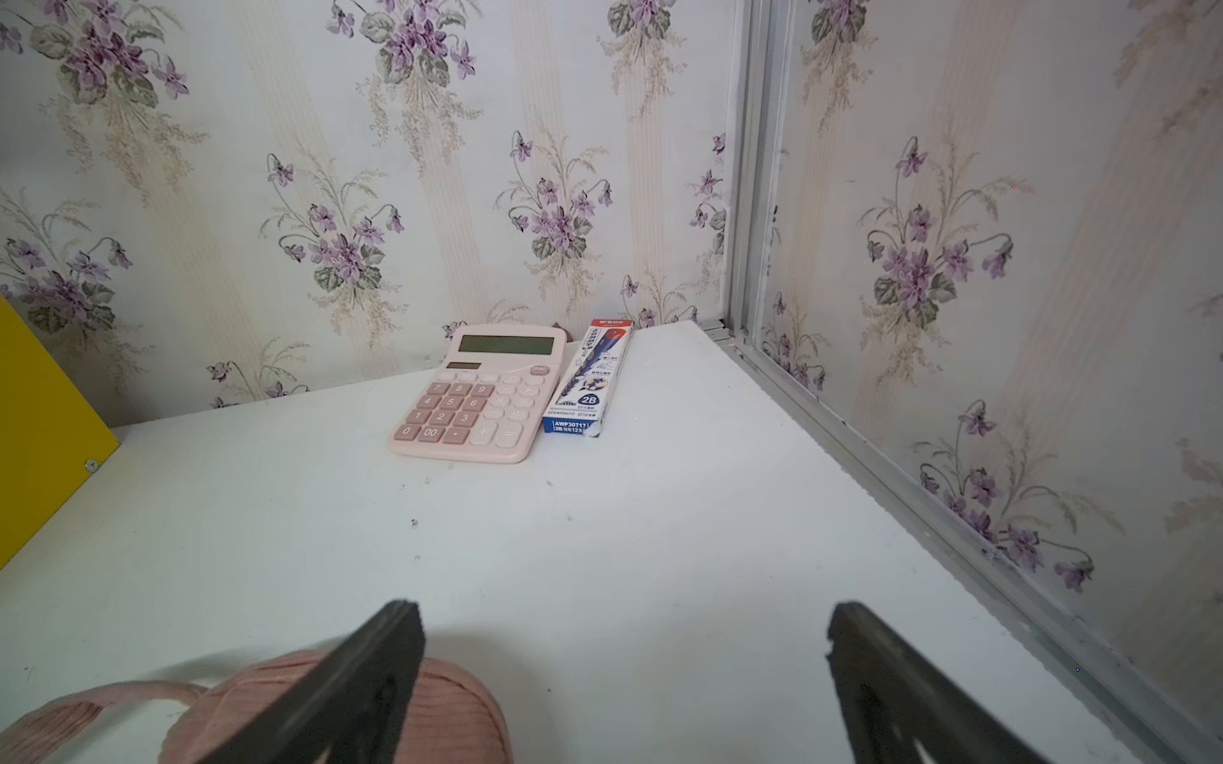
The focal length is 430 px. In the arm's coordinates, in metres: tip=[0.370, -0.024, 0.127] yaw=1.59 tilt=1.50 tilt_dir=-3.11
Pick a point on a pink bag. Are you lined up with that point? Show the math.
Pink bag: pixel (456, 730)
Spot straight below the gripper: below the image
Gap right in the image ~ -0.068 m
Gap up in the image ~ 0.019 m
Image right, in the arm's axes = (cos(yaw), sin(yaw)) = (cos(1.59), sin(1.59)) = (-0.019, 1.000)
Image up, in the arm's axes = (-sin(yaw), cos(yaw)) = (-1.000, -0.019)
Move = gap right * image right + gap up * image up = -0.068 * (-0.019, 1.000) + 0.019 * (-1.000, -0.019) = (-0.018, -0.068) m
Target = tip + move = (0.370, -0.024) + (-0.018, -0.068) = (0.352, -0.092) m
Length of the move = sqrt((-0.018)**2 + (-0.068)**2) = 0.070 m
Lined up (within 0.02 m)? 0.070 >= 0.02, so no
